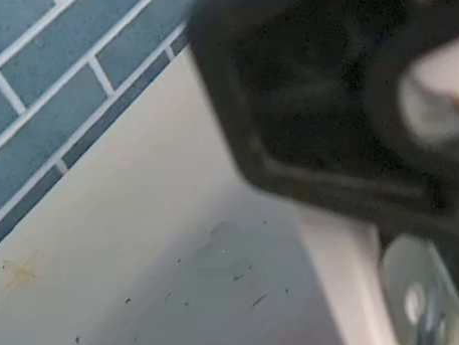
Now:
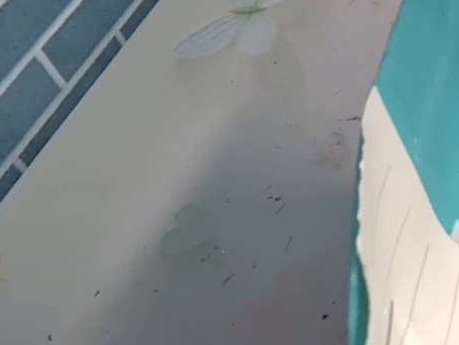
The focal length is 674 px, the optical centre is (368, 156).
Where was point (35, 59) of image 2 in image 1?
[88, 65]
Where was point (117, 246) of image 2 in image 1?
[151, 256]
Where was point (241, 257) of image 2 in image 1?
[274, 280]
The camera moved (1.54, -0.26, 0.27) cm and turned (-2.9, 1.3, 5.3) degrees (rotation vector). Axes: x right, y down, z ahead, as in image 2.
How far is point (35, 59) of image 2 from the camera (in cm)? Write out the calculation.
In image 1: (88, 65)
Lens distortion: small, but non-square pixels can throw off triangulation
Depth by eye ≈ 49.4 cm
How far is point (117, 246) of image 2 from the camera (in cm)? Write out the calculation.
In image 1: (151, 256)
Lens distortion: small, but non-square pixels can throw off triangulation
Depth by eye ≈ 42.0 cm
